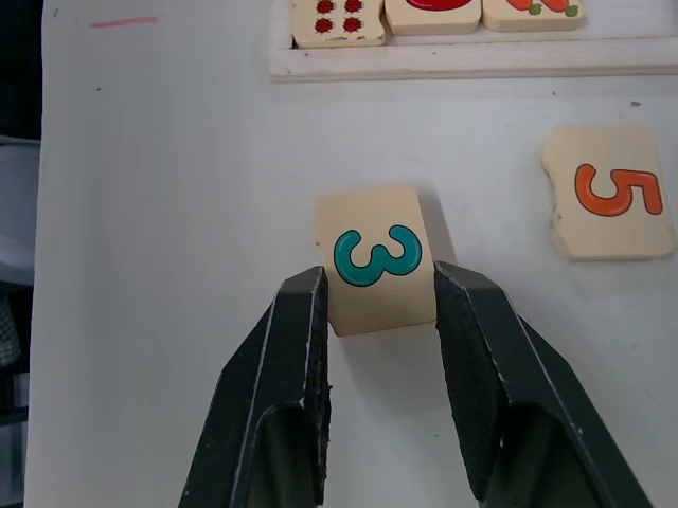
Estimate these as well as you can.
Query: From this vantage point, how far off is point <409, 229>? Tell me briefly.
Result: Looking through the camera, point <409, 229> is about 10.3 centimeters away.
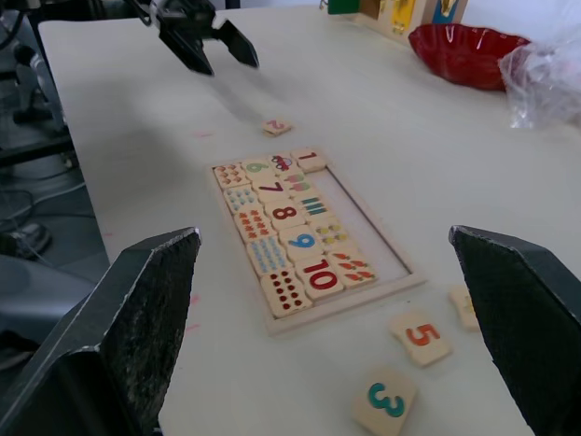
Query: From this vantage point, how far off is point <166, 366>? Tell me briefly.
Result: Looking through the camera, point <166, 366> is about 7.5 centimeters away.
